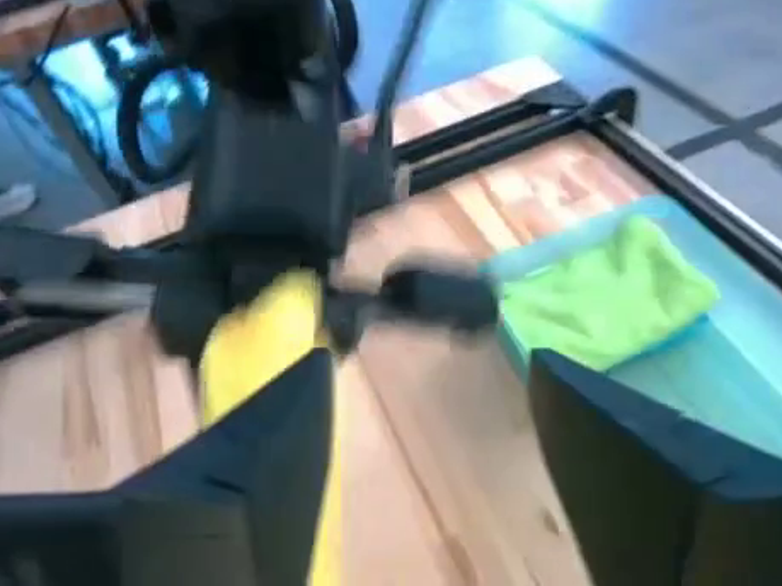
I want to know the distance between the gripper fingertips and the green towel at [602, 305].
35.9 cm
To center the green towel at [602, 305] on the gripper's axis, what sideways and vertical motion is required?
15.3 cm to the right / 11.6 cm down
